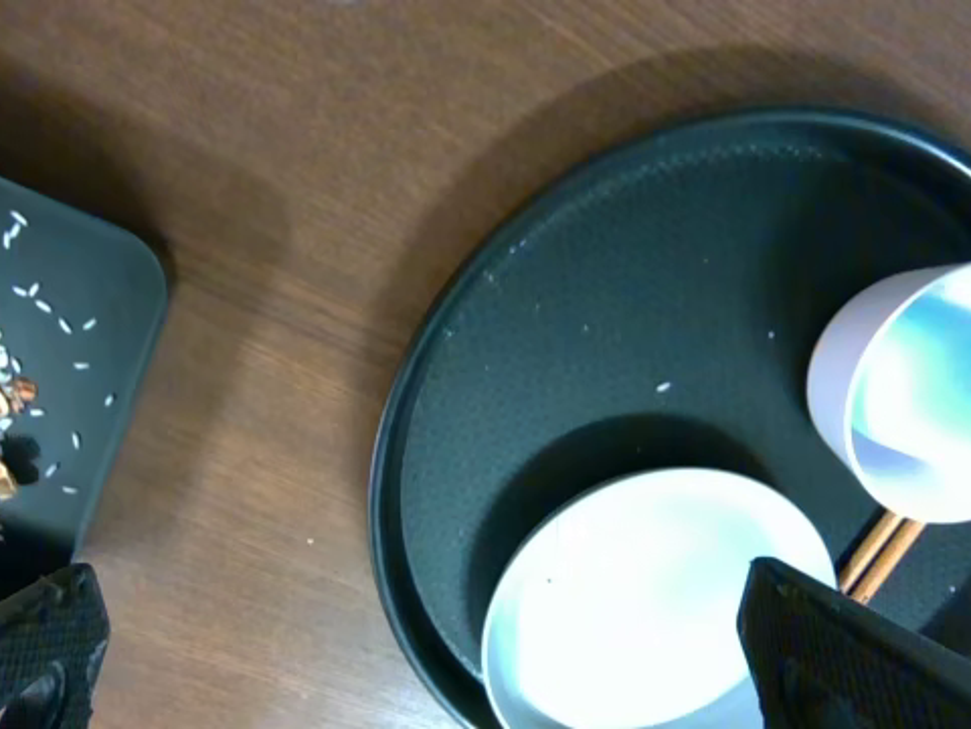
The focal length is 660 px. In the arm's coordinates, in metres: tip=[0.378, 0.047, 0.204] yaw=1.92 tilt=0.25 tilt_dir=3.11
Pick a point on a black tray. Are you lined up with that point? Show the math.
Black tray: at (672, 272)
Going straight down, the gripper lands at: (385, 332)
Gap right in the picture ≈ 0.135 m
Gap up in the picture ≈ 0.029 m
Picture right, in the arm's axes = (cos(yaw), sin(yaw)) = (cos(1.92), sin(1.92)) = (-0.342, 0.940)
Picture up, in the arm's axes = (-sin(yaw), cos(yaw)) = (-0.940, -0.342)
Move = gap right × picture right + gap up × picture up = 0.135 × (-0.342, 0.940) + 0.029 × (-0.940, -0.342) = (-0.073, 0.117) m
Target = tip + move = (0.378, 0.047) + (-0.073, 0.117) = (0.305, 0.164) m
Distance to move = √((-0.073)² + 0.117²) = 0.138 m
Lined up (within 0.02 m)? 0.138 ≥ 0.02, so no
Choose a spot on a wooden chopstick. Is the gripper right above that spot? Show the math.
Wooden chopstick: at (893, 537)
Going straight down, the gripper lands at: (385, 332)
Gap right in the picture ≈ 0.277 m
Gap up in the picture ≈ -0.115 m
Picture right, in the arm's axes = (cos(yaw), sin(yaw)) = (cos(1.92), sin(1.92)) = (-0.342, 0.940)
Picture up, in the arm's axes = (-sin(yaw), cos(yaw)) = (-0.940, -0.342)
Move = gap right × picture right + gap up × picture up = 0.277 × (-0.342, 0.940) + (-0.115) × (-0.940, -0.342) = (0.013, 0.300) m
Target = tip + move = (0.378, 0.047) + (0.013, 0.300) = (0.391, 0.347) m
Distance to move = √(0.013² + 0.300²) = 0.300 m
Lined up (within 0.02 m)? 0.300 ≥ 0.02, so no
